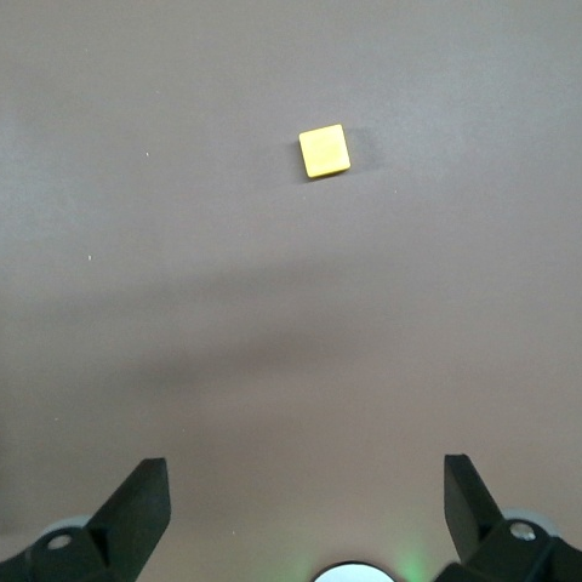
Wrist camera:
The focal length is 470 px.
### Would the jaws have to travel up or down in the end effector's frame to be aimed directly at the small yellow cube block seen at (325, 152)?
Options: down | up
up

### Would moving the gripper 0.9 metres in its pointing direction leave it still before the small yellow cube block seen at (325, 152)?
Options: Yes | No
No

